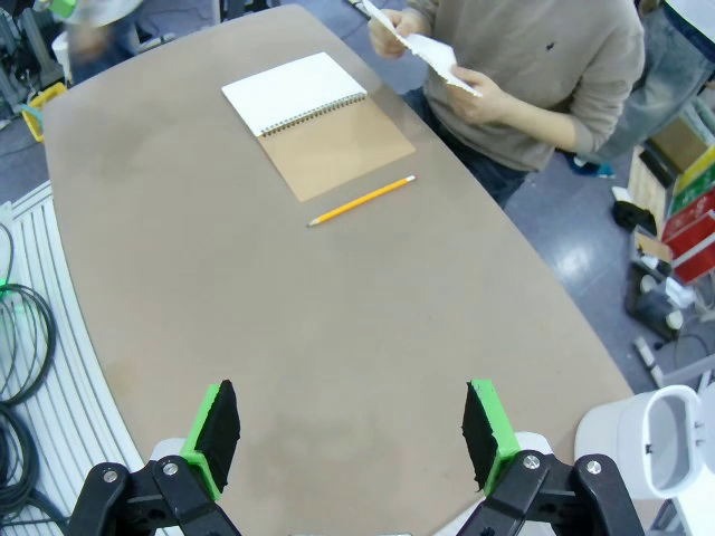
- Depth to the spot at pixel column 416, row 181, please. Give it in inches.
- 23.3 inches
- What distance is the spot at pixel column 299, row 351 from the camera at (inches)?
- 18.5 inches
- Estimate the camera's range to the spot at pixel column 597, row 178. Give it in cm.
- 192.6 centimeters
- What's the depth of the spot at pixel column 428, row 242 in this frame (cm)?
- 55.2 centimeters
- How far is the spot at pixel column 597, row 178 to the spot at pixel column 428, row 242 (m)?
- 1.906 meters
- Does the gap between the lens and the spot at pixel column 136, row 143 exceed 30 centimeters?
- Yes
